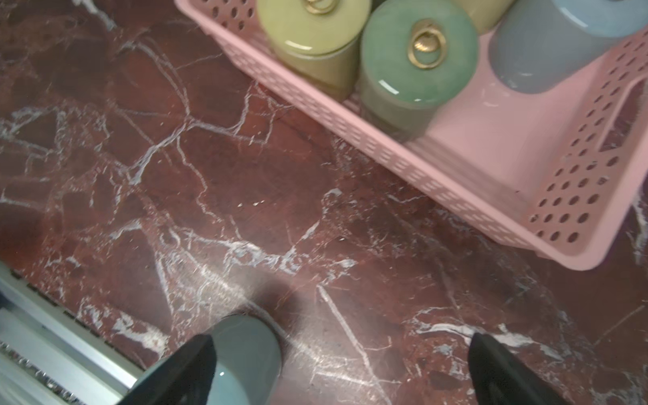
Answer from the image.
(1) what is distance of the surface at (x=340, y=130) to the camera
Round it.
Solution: 0.24 meters
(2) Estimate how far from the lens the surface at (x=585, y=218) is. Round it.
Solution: 0.18 meters
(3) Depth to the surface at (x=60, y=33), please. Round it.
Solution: 0.30 meters
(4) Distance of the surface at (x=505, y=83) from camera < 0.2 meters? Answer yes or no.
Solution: no
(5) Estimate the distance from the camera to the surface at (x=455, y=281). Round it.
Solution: 0.25 meters
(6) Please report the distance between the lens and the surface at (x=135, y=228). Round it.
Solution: 0.27 meters
